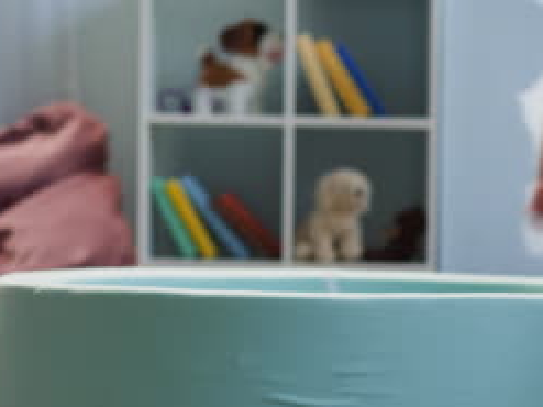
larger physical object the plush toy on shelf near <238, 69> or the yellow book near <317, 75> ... plush toy on shelf
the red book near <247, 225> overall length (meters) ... 0.2
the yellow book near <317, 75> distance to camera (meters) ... 4.6
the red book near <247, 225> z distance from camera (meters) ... 4.7
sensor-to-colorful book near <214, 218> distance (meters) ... 4.7
